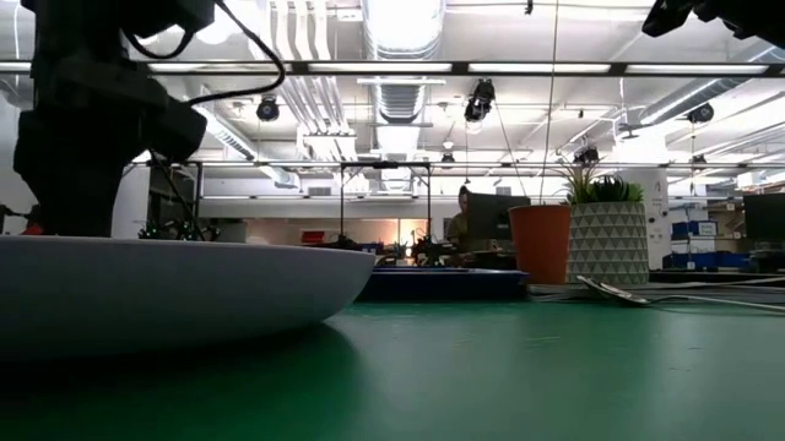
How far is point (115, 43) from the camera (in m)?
0.30
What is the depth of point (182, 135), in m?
0.32
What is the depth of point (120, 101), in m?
0.23
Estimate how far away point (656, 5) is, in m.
0.46
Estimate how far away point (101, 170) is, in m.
0.27
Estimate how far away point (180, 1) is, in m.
0.27
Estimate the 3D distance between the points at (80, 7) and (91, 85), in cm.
11.5
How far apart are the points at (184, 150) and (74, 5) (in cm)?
12.0
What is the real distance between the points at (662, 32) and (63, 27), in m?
0.56
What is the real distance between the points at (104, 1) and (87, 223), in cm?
15.2
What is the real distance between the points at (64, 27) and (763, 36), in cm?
59.8
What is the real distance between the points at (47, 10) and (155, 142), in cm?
10.8
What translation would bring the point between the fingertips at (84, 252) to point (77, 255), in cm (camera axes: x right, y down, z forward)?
-1.4, 0.3, 1.2
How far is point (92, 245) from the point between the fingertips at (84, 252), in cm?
2.3
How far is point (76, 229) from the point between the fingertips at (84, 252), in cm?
2.9
